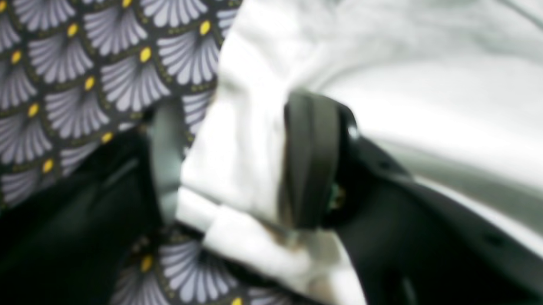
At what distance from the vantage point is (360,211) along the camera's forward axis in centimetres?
8.4

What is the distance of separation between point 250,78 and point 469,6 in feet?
0.289

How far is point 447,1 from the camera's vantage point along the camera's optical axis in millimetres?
127

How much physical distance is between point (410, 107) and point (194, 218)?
0.283ft

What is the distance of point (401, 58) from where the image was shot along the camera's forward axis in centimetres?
12.2

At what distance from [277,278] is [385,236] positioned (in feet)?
0.176

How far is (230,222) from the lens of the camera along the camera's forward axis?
0.117 m

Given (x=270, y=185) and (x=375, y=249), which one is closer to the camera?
(x=375, y=249)

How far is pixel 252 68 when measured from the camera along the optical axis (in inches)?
4.89

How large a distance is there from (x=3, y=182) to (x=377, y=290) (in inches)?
5.75

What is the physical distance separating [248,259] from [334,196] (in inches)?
1.78

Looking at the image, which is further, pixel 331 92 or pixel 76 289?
pixel 331 92

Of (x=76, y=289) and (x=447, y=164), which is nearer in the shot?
(x=76, y=289)

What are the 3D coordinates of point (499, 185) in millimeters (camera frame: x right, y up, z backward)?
(73, -10, -111)

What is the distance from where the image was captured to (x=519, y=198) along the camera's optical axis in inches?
4.41

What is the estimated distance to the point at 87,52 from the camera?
0.419 ft

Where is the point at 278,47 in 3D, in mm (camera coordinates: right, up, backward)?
(3, 42, -126)

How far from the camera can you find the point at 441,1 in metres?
0.127

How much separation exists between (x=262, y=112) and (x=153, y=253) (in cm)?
6.9

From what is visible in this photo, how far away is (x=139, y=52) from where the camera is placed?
0.127m

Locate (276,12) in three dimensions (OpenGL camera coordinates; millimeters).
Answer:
(2, 57, -128)
